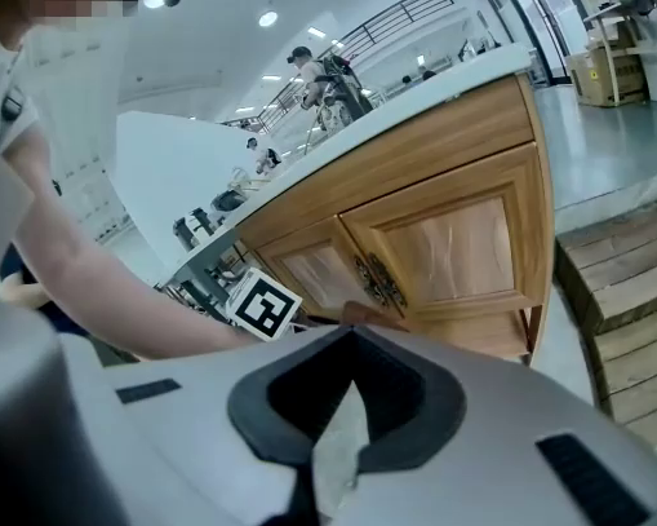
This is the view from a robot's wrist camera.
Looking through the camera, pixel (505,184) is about 0.15 m away.
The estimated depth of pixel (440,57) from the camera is 2.62 m.
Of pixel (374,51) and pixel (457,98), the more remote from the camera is pixel (374,51).
